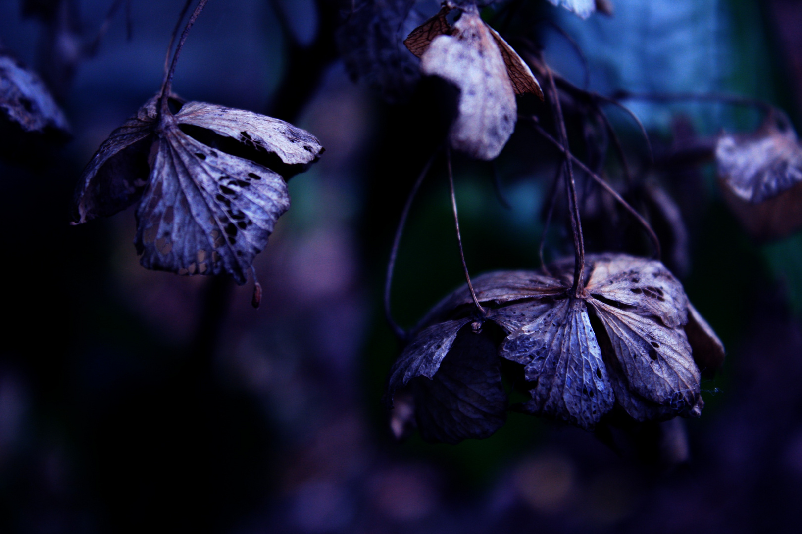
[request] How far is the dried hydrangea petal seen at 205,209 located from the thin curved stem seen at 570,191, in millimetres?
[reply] 56mm.
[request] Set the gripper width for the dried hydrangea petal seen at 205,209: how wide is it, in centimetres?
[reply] 2.0cm.
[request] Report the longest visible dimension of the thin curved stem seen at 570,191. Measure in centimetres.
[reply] 3.4cm.
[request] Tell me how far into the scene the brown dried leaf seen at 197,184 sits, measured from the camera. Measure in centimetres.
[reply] 9.0cm.
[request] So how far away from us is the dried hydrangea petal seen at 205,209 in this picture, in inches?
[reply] 3.5in.
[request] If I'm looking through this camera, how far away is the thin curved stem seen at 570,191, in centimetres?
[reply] 10.8cm.
